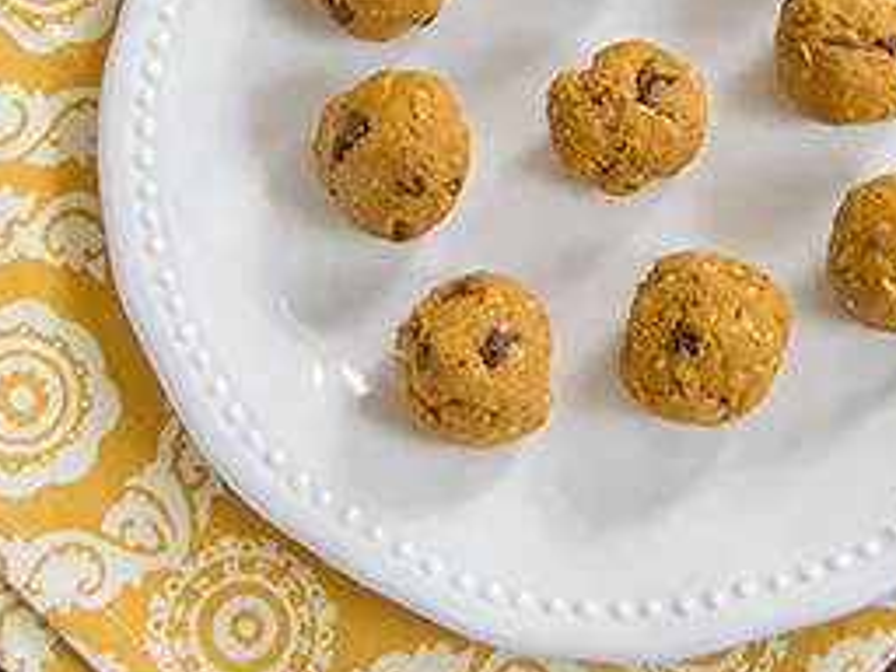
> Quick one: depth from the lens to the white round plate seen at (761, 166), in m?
0.702 metres
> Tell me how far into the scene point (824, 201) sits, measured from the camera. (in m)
0.700 metres
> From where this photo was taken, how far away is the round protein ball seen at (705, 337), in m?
0.662 metres
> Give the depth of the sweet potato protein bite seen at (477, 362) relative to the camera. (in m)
0.660 metres
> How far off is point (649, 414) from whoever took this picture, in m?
0.685 metres
